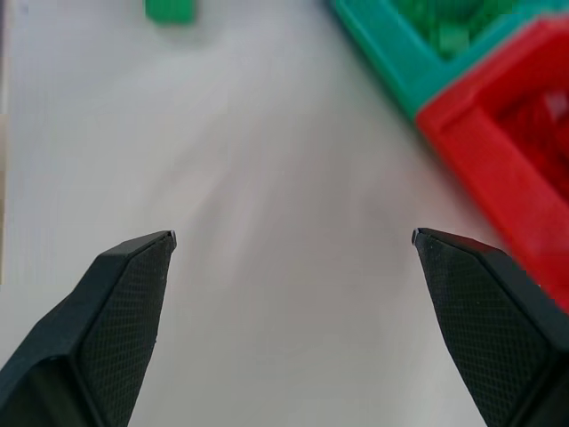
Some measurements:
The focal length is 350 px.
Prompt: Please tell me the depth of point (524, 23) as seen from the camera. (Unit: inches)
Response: 6.2 inches

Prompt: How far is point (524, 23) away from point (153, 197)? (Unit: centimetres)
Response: 19.6 centimetres

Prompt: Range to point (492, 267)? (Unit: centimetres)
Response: 6.9 centimetres

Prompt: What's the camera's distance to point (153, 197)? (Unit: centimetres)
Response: 18.3 centimetres

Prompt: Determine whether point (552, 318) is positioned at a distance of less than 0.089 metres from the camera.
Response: yes

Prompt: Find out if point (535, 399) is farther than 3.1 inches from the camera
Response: no

